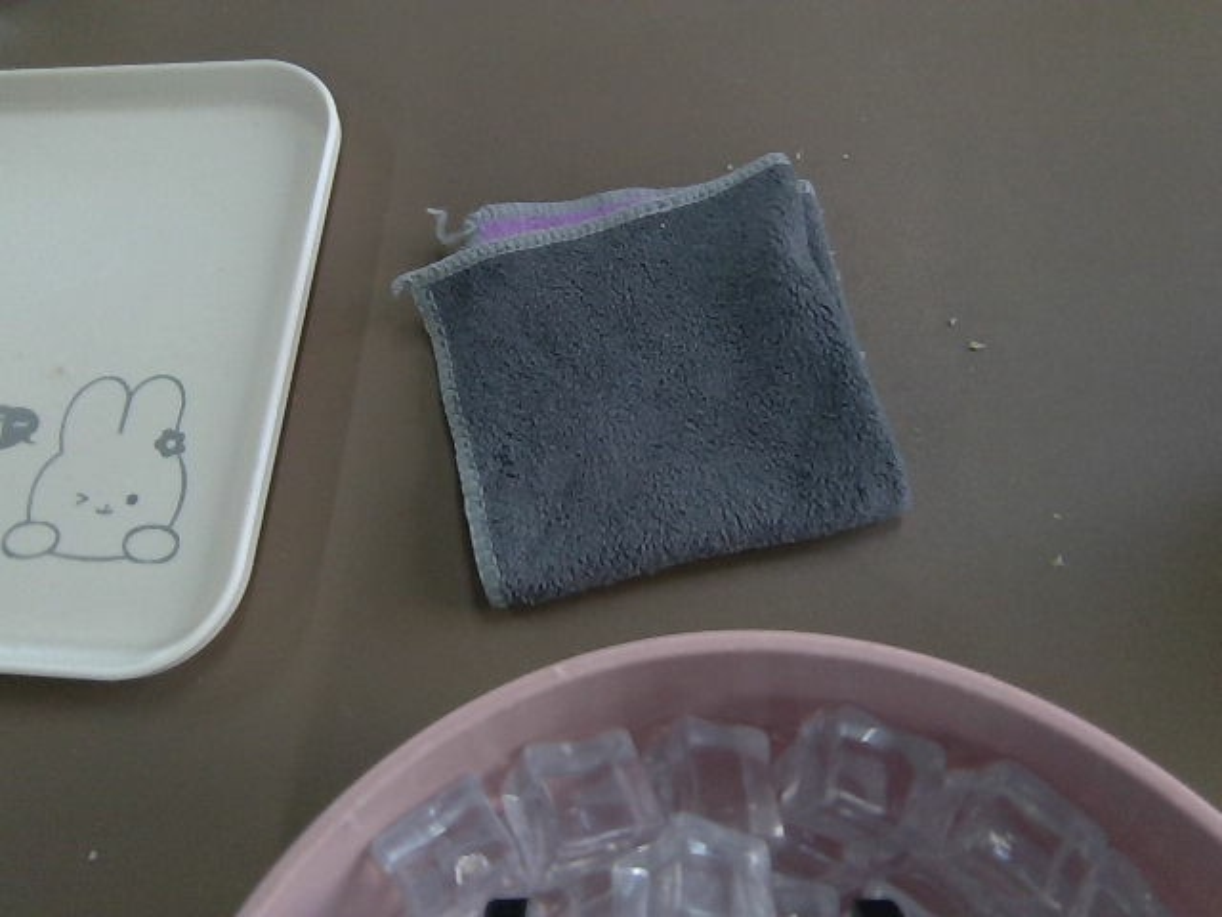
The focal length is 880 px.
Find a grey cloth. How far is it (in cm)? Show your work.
Position in the image: (659, 400)
Opposite edges: (449, 423), (849, 322)
Apparent span = sqrt((849 - 449)^2 + (423 - 322)^2) = 413 px
Real span: about 12.3 cm
Distance from the camera = focal length * real span / apparent span = 880 * 12.3 / 413 = 26.2 cm
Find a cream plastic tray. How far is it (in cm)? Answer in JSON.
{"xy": [167, 186], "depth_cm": 32.2}
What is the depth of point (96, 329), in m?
0.304
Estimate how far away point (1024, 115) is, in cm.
29.2
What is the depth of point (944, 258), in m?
0.278
